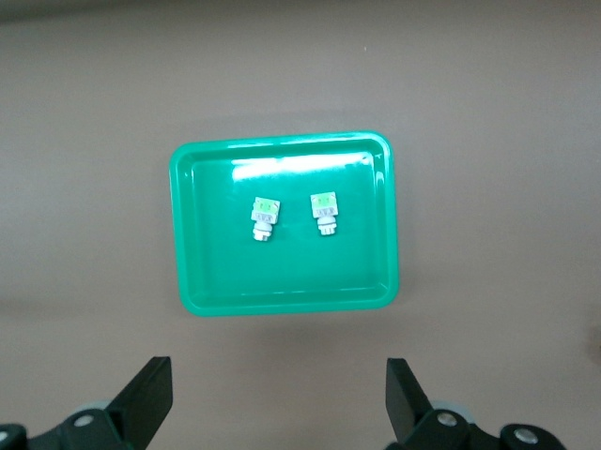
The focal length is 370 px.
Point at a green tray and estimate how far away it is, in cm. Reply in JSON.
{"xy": [303, 271], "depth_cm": 57.5}
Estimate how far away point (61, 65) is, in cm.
56.8
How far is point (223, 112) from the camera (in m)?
0.564
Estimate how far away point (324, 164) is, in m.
0.561
